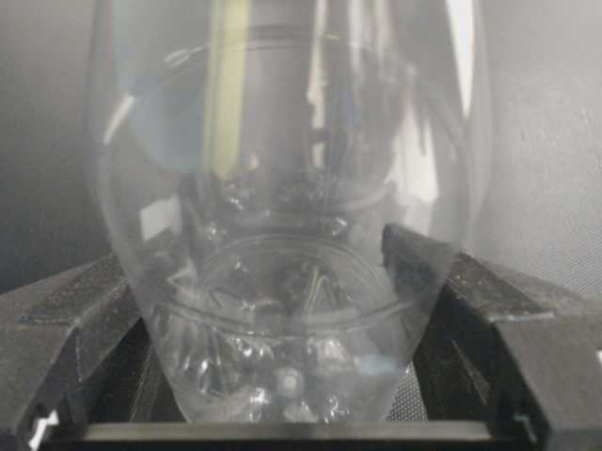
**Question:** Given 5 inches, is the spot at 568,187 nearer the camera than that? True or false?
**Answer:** False

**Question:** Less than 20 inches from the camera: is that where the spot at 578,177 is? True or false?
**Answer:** True

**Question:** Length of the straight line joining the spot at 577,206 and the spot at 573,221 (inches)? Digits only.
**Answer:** 0.2

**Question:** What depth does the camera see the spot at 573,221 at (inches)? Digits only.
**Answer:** 6.6

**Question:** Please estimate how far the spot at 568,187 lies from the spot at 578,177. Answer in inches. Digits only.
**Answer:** 0.2

